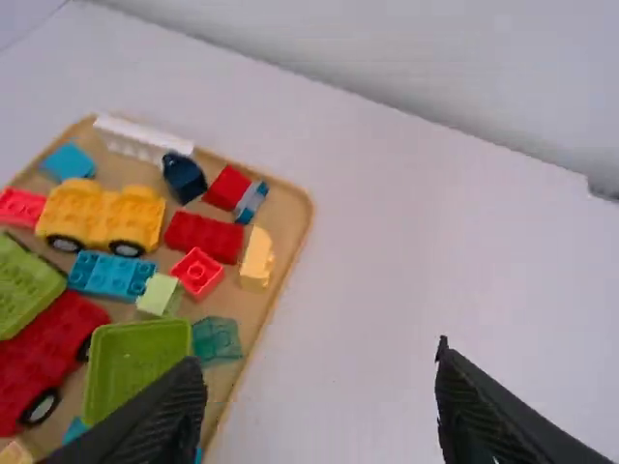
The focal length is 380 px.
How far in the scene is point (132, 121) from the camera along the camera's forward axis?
0.41 metres

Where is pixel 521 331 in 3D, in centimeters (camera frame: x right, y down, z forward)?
(19.4, 9.1, 35.7)

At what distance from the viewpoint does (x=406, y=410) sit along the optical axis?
30.5cm

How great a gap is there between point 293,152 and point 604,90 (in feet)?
1.16

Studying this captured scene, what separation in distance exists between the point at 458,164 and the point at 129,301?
38.4 cm

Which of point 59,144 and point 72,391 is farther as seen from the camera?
point 59,144

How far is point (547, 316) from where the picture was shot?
36.9 cm

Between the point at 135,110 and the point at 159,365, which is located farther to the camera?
the point at 135,110

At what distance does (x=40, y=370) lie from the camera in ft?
0.84

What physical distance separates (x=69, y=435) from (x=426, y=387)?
0.871ft

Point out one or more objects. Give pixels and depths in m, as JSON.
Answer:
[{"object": "small red brick", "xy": [198, 274], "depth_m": 0.319}, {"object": "blue brick", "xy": [112, 275], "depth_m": 0.301}, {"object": "pale yellow block", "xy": [256, 259], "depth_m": 0.316}, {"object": "white brick", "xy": [143, 140], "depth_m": 0.355}, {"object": "long red brick", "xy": [205, 237], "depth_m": 0.329}]

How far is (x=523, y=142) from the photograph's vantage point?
0.50m

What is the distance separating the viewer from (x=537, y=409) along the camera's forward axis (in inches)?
12.65

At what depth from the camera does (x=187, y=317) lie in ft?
1.02

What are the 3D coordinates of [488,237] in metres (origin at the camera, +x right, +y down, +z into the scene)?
(0.185, 0.002, 0.407)

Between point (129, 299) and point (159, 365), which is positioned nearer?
point (159, 365)

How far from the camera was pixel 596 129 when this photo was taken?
0.45 meters

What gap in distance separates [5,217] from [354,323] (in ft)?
1.04
